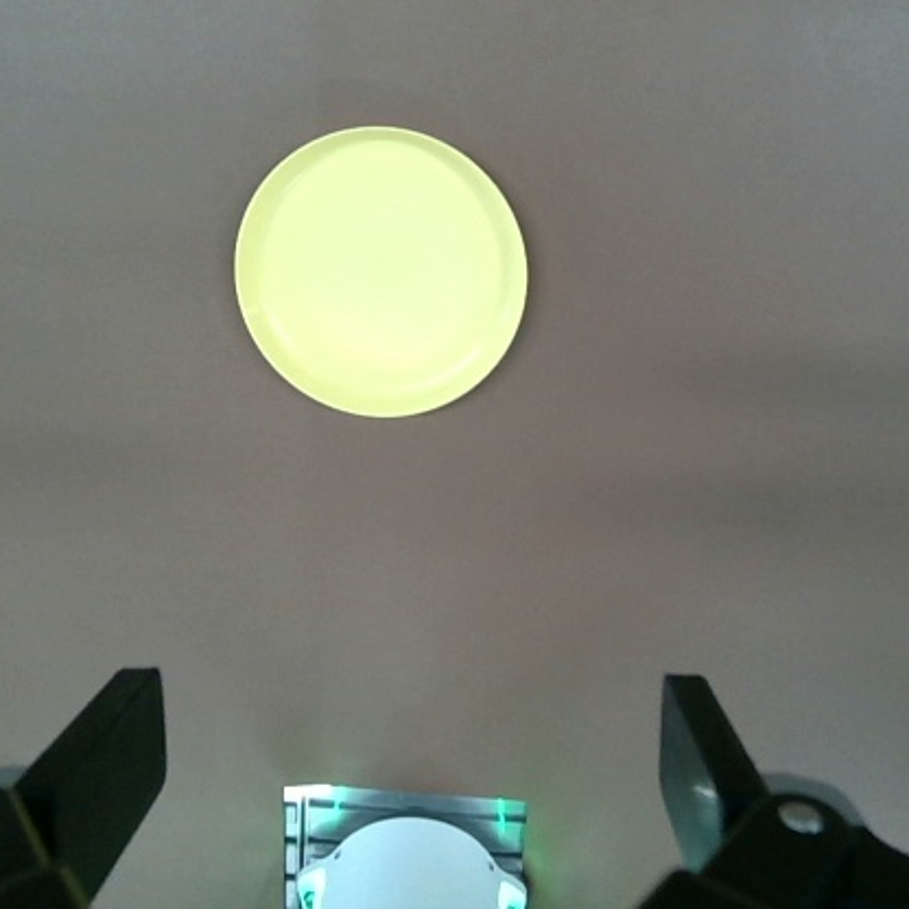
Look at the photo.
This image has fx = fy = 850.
Work out how far left or right the yellow plate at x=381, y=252 is from the claw.
Options: right 1.9 inches | left 1.9 inches

left 1.9 inches

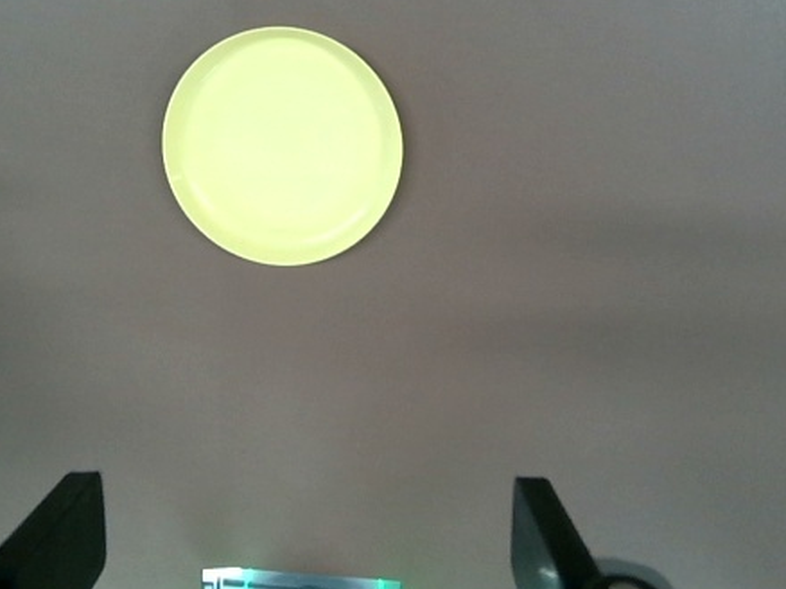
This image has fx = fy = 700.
Work out how far left or right the yellow plate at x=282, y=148 is from the claw.
Options: left 1.9 inches | right 1.9 inches

left 1.9 inches

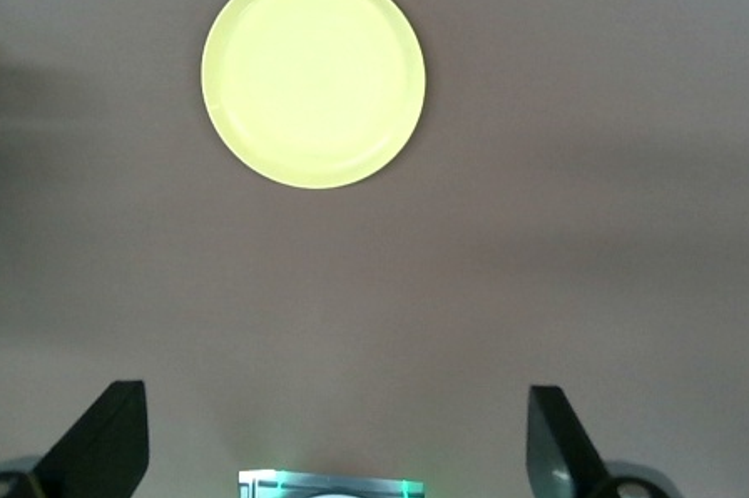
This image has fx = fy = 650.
Work out how far left or right the yellow plate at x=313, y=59 is from the claw.
Options: right 1.9 inches | left 1.9 inches

left 1.9 inches

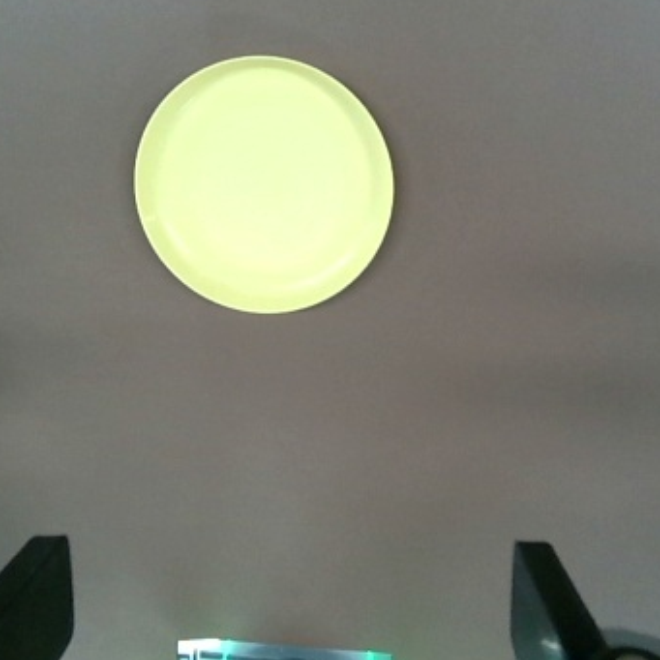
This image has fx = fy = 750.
Work out how far left or right the yellow plate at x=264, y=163 is from the claw.
Options: left 1.9 inches | right 1.9 inches

left 1.9 inches

